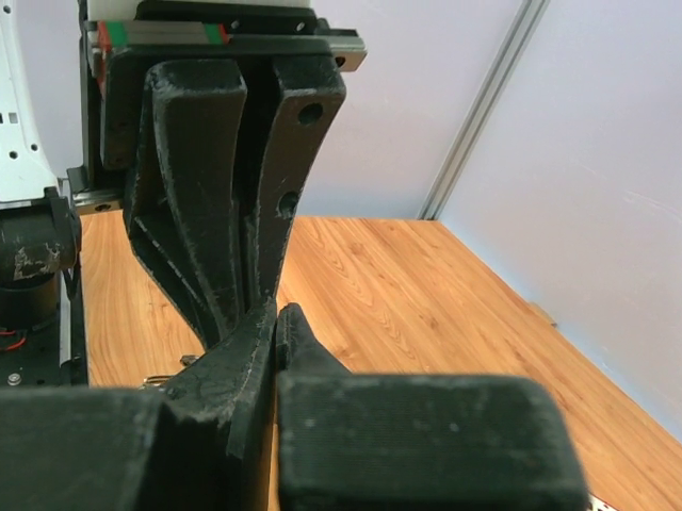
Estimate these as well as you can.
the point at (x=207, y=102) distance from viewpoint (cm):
10
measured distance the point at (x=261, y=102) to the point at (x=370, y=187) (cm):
82
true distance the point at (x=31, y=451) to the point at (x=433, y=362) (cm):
61
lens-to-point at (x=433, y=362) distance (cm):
61
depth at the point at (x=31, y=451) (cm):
3
